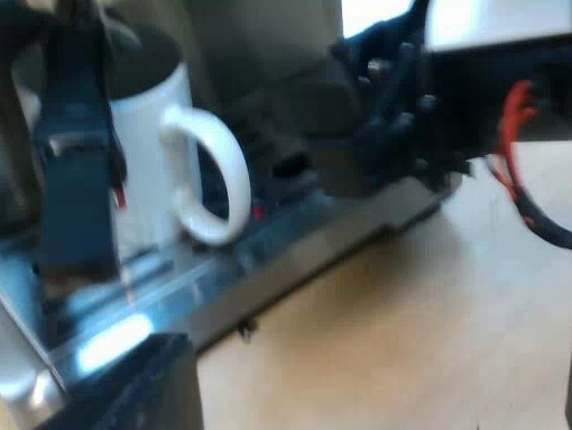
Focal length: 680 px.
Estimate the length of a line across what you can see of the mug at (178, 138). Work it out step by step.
True size ~ 10.2 cm
Edge pixels: (174, 41), (183, 232)
Size in the image = sqrt((183 - 174)**2 + (232 - 41)**2) = 191 px
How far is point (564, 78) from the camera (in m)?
0.205
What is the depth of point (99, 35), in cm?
26.8
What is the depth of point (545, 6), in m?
0.202
